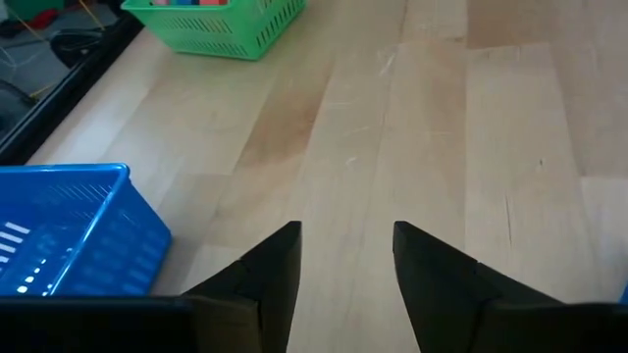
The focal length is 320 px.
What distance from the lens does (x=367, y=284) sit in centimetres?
14.4

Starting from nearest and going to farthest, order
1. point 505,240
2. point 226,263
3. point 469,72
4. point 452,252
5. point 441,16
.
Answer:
1. point 452,252
2. point 505,240
3. point 226,263
4. point 469,72
5. point 441,16

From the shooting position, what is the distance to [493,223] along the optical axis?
0.469 feet

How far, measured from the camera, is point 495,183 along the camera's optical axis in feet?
0.502

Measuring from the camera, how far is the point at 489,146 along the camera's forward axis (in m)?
0.165

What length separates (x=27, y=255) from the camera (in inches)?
8.62

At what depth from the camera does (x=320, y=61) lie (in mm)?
251

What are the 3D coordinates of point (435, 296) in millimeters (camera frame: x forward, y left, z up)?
(75, -28, -28)

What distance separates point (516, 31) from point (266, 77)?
0.594ft

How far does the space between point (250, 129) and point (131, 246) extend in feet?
0.358

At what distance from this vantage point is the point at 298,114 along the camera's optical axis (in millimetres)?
223

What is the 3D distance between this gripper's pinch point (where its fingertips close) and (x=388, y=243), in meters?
0.051

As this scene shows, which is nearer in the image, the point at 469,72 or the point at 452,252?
the point at 452,252

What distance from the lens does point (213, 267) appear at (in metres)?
0.174

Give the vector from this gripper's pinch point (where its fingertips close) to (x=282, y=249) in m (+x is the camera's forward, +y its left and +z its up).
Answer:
(-0.029, 0.019, 0.001)

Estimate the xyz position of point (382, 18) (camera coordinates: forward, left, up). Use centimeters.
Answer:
(25.9, -5.4, 13.3)

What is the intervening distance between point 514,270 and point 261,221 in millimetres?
125

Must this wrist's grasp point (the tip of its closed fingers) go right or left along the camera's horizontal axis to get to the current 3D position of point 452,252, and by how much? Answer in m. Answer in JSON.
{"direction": "right", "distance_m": 0.024}

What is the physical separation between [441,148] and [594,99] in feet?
0.263

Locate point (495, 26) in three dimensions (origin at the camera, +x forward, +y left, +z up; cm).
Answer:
(21.4, -12.1, 10.4)

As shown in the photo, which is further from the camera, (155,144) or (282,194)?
(155,144)

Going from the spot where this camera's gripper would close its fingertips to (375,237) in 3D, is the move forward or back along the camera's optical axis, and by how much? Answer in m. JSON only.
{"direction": "forward", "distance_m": 0.046}

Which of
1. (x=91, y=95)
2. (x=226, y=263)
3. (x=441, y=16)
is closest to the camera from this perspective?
(x=226, y=263)

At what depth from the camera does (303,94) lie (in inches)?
9.20

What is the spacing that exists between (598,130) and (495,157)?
0.048m

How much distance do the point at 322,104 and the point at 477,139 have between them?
0.336ft

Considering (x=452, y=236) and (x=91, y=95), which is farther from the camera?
(x=91, y=95)
